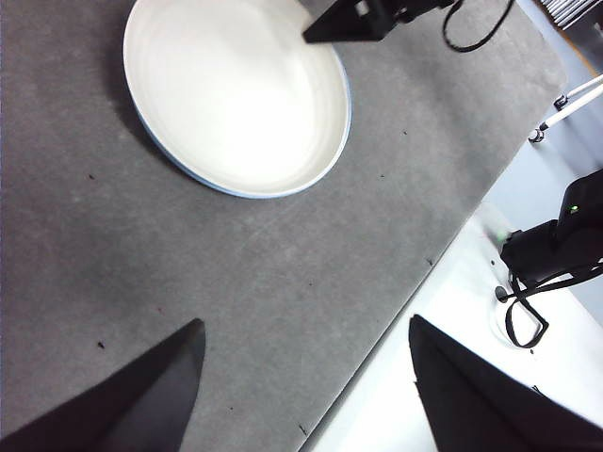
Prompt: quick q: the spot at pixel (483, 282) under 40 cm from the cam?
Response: no

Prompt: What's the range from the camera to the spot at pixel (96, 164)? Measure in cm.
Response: 32.1

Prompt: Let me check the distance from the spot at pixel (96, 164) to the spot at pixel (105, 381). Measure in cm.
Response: 27.3

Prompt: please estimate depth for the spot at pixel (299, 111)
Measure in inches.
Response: 17.2

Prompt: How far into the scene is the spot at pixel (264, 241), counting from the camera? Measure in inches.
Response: 14.6

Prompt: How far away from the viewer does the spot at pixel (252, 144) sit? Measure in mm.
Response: 395

